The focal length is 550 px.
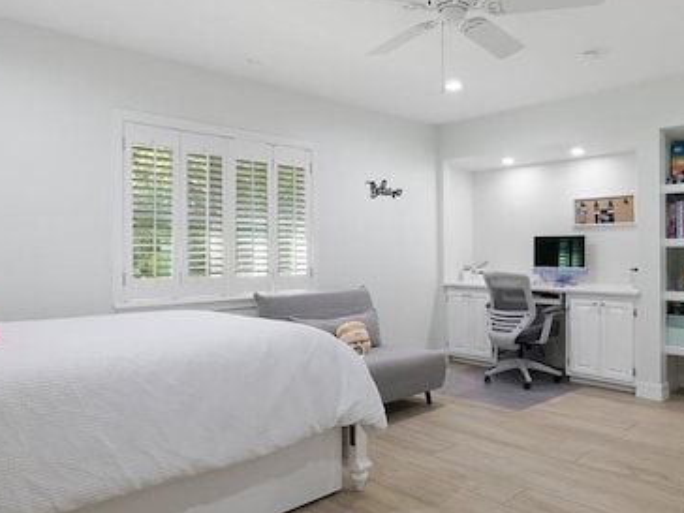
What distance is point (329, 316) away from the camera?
454 cm

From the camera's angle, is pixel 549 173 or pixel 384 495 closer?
pixel 384 495

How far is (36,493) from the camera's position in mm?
1805

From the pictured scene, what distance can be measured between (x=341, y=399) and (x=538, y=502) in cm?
107

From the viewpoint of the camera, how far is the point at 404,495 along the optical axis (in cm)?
272

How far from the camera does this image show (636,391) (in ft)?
14.3

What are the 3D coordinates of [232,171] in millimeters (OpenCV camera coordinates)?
(-826, -652, 4337)

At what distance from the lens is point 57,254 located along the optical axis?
3.58 metres

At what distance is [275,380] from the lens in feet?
7.96

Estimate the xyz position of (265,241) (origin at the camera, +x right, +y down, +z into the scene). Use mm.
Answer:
(-596, -122, 4534)

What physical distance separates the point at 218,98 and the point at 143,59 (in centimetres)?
58

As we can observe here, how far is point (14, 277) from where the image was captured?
3.43 m

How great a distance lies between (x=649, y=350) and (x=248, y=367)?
349 cm

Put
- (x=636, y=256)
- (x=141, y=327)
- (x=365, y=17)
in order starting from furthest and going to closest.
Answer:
(x=636, y=256) → (x=365, y=17) → (x=141, y=327)

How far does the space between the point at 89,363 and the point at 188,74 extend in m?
2.75

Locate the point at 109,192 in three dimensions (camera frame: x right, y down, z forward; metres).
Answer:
(-1.50, -0.42, 3.78)

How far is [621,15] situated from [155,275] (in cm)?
341

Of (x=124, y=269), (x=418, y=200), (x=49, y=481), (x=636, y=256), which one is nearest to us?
(x=49, y=481)

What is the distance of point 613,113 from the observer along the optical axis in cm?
447

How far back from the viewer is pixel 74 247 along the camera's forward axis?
3.64 meters

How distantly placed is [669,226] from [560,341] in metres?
1.49

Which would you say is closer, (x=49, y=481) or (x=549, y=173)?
(x=49, y=481)
